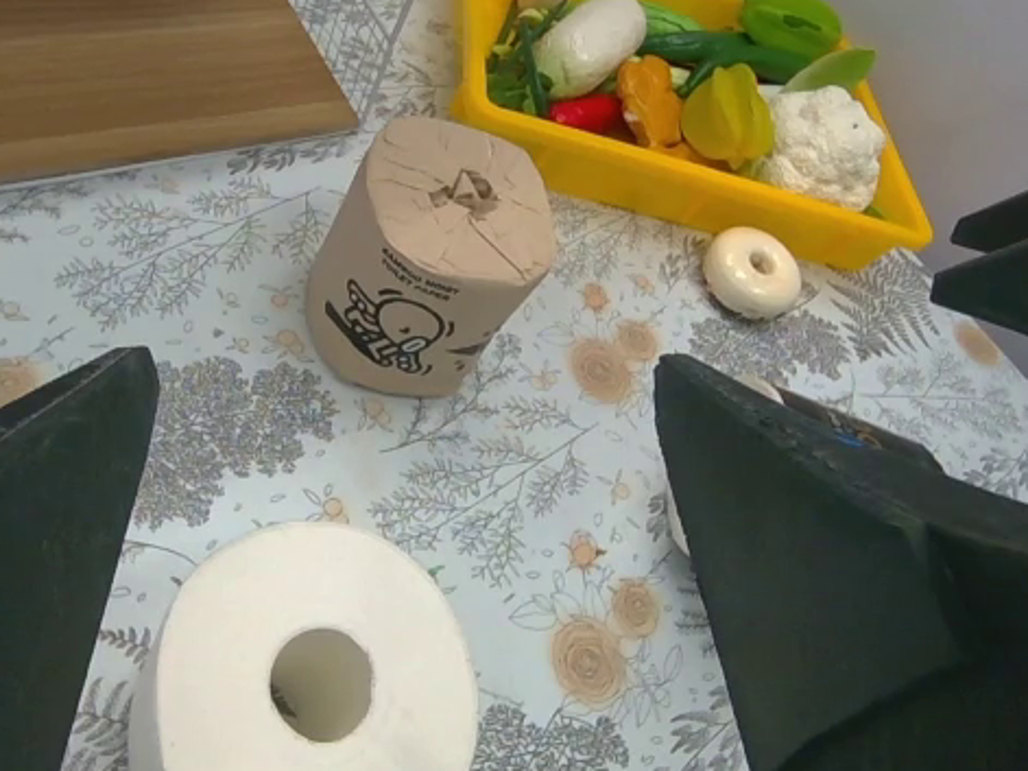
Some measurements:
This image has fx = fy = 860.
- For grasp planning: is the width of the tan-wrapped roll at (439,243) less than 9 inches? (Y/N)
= Y
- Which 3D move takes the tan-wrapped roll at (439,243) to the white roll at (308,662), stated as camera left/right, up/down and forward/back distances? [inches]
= 1.9 left, 5.7 down and 4.0 back
